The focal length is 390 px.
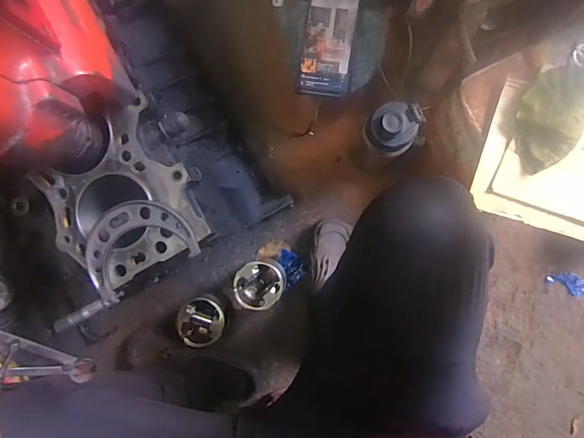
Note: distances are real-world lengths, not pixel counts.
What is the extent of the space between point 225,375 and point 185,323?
122mm

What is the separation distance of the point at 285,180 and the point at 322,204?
8.9 centimetres

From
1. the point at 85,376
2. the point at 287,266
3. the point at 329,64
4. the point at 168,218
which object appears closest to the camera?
the point at 85,376

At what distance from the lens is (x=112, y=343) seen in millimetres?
808

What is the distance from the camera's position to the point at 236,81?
0.778 metres

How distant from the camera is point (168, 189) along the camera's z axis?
47.9 cm

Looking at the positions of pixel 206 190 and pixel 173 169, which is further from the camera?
pixel 206 190

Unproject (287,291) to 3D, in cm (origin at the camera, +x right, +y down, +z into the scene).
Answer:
(-1.0, 14.6, 78.0)

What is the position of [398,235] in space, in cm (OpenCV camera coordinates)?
(10.0, 1.6, 36.7)

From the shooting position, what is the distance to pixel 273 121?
791 mm

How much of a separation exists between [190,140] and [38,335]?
1.572 ft

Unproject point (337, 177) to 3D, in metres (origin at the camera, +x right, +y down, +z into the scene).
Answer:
(0.091, -0.083, 0.782)

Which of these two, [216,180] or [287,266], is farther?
[287,266]

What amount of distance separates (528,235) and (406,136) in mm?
408

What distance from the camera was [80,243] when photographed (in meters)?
0.485

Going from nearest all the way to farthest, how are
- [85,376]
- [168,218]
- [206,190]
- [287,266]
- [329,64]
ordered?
[85,376], [168,218], [329,64], [206,190], [287,266]

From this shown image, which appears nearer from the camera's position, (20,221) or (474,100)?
(474,100)

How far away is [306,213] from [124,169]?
1.283ft

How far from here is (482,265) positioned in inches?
14.25

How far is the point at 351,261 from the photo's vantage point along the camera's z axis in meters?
0.424

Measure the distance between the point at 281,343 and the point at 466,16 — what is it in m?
0.634

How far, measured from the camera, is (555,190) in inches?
23.26

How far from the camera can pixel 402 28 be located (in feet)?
2.095
